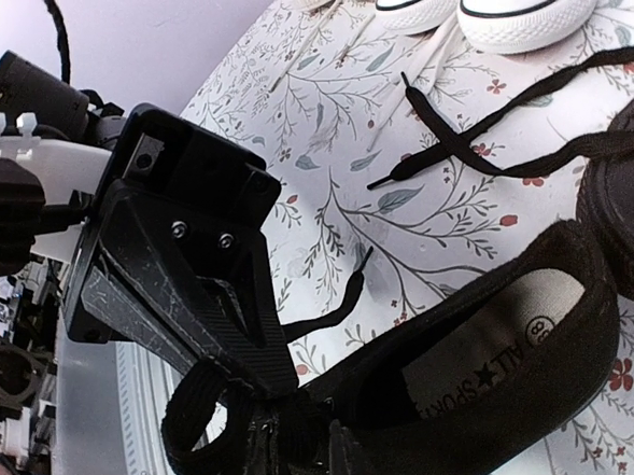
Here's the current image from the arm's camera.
Which is farther from the gripper's fingertips, the printed insole located at (473, 360) or the flowered table cover located at (441, 226)?

the flowered table cover

Would the fingertips move past the dark shoe located at (606, 191) with the gripper advancing 1.5 cm?

no

Judging by the picture, is the gripper right of the dark shoe located at (606, 191) or left of it?

left

